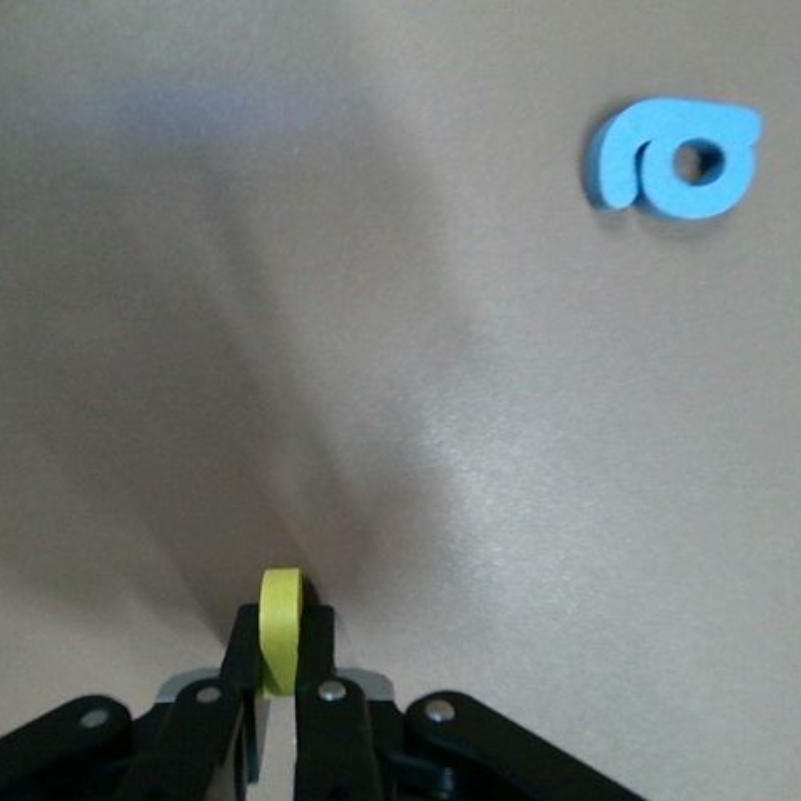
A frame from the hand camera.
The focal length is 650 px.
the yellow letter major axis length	1.1 inches
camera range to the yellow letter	5.6 inches
